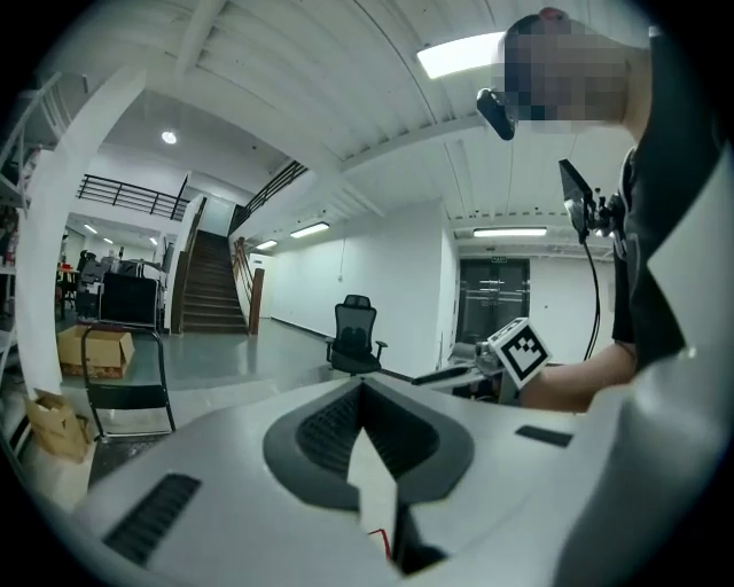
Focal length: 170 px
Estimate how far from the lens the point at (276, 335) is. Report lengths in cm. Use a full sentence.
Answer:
The z-distance from the camera to the point at (276, 335) is 312.8 centimetres.
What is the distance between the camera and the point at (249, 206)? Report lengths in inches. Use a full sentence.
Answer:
From the lens, the point at (249, 206) is about 180.3 inches away.
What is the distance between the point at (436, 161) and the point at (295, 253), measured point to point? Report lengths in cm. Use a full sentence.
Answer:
The point at (295, 253) lies at a distance from the point at (436, 161) of about 390.3 centimetres.
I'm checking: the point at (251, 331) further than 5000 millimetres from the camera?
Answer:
no
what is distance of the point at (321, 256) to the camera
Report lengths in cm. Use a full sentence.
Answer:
Relative to the camera, the point at (321, 256) sits at a depth of 375.3 centimetres.
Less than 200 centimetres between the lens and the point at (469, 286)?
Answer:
no
